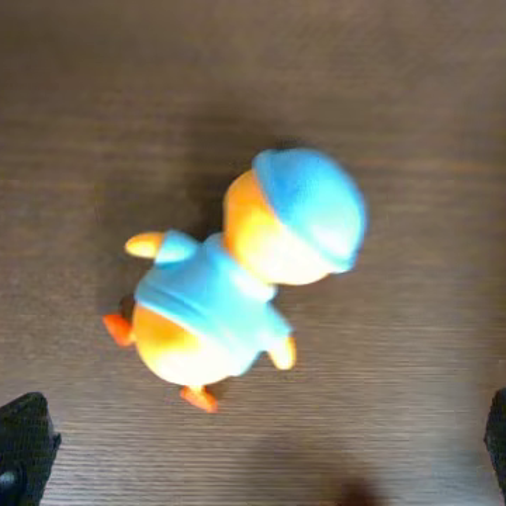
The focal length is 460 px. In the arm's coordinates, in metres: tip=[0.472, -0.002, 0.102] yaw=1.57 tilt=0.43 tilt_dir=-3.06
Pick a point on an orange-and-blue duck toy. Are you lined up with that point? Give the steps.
Orange-and-blue duck toy: pixel (207, 323)
Where the gripper would land: (282, 331)
Gap right in the picture ≈ -0.026 m
Gap up in the picture ≈ 0.007 m
Picture right, in the arm's axes = (cos(yaw), sin(yaw)) = (cos(1.57), sin(1.57)) = (0.001, 1.000)
Picture up, in the arm's axes = (-sin(yaw), cos(yaw)) = (-1.000, 0.001)
Move = gap right × picture right + gap up × picture up = -0.026 × (0.001, 1.000) + 0.007 × (-1.000, 0.001) = (-0.007, -0.026) m
Target = tip + move = (0.472, -0.002) + (-0.007, -0.026) = (0.465, -0.028) m
Length of the move = √((-0.007)² + (-0.026)²) = 0.027 m
Lined up (within 0.02 m)? 0.027 ≥ 0.02, so no
